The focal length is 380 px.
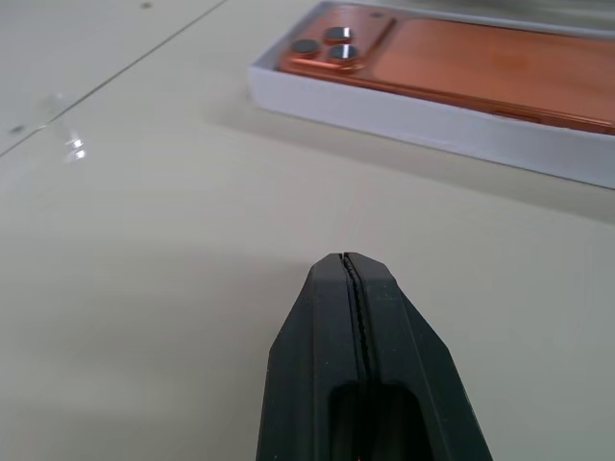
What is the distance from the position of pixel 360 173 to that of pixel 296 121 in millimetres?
47

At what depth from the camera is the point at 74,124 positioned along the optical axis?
19.0 centimetres

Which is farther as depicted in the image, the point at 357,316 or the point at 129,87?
the point at 129,87

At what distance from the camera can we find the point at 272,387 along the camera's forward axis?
61 mm

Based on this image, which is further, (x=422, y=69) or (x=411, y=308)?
(x=422, y=69)

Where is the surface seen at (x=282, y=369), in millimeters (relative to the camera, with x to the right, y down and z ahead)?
(-4, 23, 63)

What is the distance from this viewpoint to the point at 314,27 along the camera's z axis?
7.52 inches

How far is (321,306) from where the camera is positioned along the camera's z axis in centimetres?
7.0

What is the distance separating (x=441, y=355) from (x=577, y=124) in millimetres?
122

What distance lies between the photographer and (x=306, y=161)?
0.160 meters

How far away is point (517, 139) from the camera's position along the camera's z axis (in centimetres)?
14.6

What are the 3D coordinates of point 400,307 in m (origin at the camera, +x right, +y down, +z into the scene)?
(0.017, 0.014, 0.071)

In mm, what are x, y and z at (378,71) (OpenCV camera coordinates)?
(31, -71, 165)

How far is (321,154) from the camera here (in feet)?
0.535

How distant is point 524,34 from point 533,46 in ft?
0.045

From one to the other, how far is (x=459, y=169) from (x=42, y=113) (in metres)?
0.210

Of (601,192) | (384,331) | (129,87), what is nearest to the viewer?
(384,331)

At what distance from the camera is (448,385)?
0.198 ft

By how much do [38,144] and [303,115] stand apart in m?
0.129

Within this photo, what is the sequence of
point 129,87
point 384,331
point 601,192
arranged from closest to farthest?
point 384,331
point 601,192
point 129,87

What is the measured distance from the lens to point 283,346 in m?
0.068

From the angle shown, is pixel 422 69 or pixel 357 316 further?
pixel 422 69

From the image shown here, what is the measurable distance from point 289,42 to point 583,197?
5.73 inches
